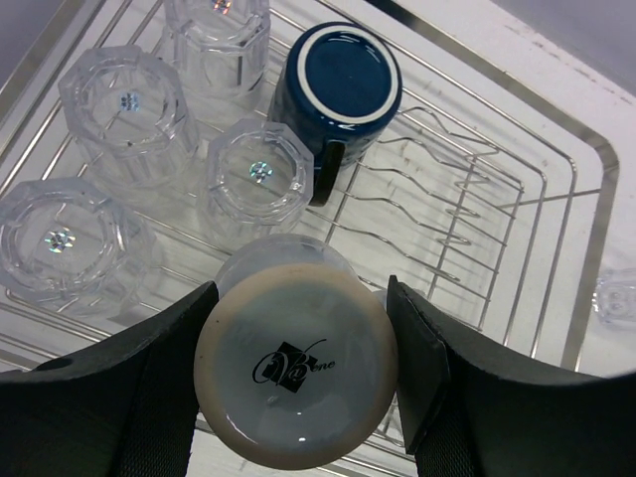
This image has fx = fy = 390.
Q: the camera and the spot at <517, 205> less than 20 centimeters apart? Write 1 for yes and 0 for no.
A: 0
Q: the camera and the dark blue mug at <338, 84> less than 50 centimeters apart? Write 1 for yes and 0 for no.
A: 1
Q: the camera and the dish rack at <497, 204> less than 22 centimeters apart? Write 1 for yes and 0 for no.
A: 0
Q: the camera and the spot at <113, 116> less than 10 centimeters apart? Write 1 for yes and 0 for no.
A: 0
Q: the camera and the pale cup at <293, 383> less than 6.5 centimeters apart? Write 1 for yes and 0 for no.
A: 0
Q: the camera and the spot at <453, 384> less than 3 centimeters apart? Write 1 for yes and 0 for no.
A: 0
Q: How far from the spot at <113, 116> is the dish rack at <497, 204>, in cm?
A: 36.6
